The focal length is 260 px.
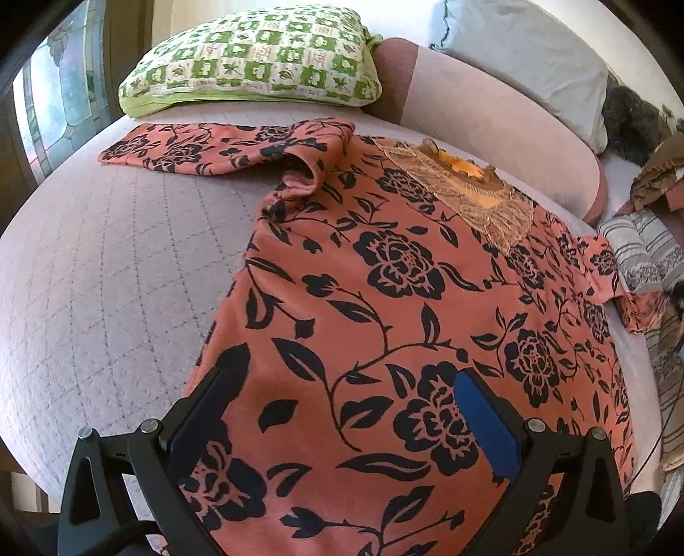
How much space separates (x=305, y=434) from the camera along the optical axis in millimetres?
119

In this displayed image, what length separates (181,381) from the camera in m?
0.124

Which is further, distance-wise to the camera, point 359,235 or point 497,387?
point 359,235

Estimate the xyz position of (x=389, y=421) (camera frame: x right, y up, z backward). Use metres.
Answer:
(0.026, -0.073, -0.131)

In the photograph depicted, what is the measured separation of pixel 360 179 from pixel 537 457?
280 millimetres

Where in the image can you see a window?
[63, 98]

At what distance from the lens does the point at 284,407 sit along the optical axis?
0.407ft

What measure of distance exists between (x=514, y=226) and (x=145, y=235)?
0.427 m

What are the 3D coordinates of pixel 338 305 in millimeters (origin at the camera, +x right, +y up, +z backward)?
(-2, -10, -167)

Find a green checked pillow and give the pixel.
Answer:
(252, 55)

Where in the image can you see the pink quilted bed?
(107, 278)

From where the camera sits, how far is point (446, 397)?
14.7cm

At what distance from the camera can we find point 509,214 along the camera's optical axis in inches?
12.59

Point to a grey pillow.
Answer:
[535,51]

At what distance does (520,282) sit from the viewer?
0.770ft

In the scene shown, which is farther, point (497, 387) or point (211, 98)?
point (211, 98)

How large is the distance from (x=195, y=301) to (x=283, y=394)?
8.5 cm

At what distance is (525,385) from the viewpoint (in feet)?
0.527

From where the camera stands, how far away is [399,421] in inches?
5.21

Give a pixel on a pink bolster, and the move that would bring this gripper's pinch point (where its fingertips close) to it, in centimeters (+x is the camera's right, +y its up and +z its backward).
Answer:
(491, 115), offset (33.3, 42.3, -28.7)

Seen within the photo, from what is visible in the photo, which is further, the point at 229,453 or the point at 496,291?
the point at 496,291

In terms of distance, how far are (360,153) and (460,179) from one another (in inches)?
5.98
